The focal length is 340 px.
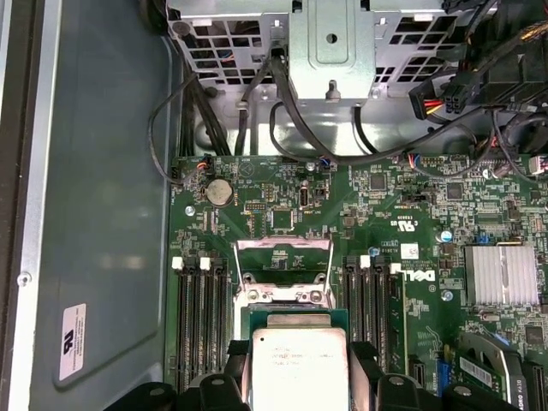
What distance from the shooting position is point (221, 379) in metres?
0.106

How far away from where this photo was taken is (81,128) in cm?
15.5

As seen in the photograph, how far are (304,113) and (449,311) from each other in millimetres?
192

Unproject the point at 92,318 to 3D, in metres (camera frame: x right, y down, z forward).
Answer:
(-0.090, 0.054, 0.166)

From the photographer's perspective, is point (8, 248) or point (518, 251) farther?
point (518, 251)

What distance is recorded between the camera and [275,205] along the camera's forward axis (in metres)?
0.264

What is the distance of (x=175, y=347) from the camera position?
25.2 centimetres

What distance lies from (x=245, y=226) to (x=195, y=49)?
132mm

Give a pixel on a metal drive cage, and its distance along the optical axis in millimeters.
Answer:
(330, 44), 190 millimeters

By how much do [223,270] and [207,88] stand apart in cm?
15.3

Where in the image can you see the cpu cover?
(283, 256)

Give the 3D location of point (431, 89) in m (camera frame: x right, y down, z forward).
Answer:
(0.107, -0.082, 0.229)

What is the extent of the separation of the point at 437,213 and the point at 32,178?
25.2cm

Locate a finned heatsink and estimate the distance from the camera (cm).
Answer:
(501,274), 23.9 cm

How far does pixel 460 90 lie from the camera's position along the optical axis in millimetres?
177

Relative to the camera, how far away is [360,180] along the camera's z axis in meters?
0.264

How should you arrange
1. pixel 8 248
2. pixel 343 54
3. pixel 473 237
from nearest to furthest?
pixel 8 248 < pixel 343 54 < pixel 473 237

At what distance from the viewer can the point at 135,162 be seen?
21.4 cm

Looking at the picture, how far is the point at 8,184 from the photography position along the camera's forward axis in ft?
0.390

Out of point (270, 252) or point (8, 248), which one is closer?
point (8, 248)
